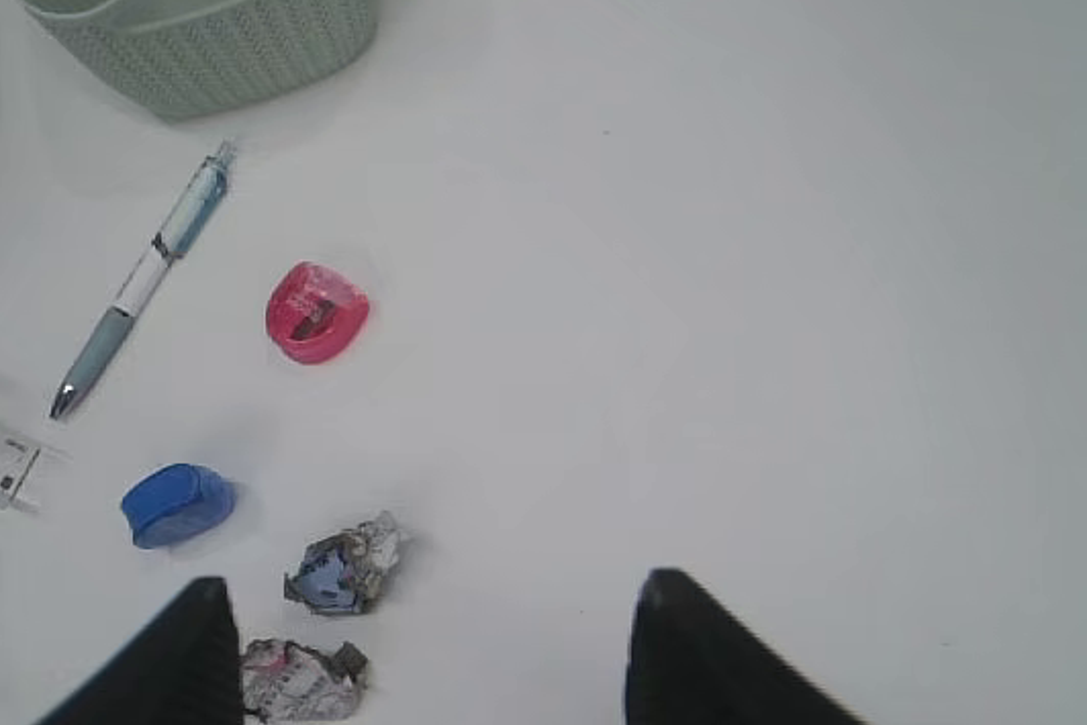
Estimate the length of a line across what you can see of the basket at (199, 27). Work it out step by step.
Physical span ~ 14.0 cm
Edge pixels: (50, 30), (372, 30)
Apparent span = 372 - 50 = 322 px
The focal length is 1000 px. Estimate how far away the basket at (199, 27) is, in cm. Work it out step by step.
Distance from the camera = focal length * physical span / apparent span = 1000 * 14.0 / 322 = 43.5 cm
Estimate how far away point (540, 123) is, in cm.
44.9
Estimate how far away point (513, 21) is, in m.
0.470
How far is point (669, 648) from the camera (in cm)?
10.2
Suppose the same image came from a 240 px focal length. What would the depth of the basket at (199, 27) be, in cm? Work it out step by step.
Distance from the camera = focal length * physical span / apparent span = 240 * 14.0 / 322 = 10.4 cm
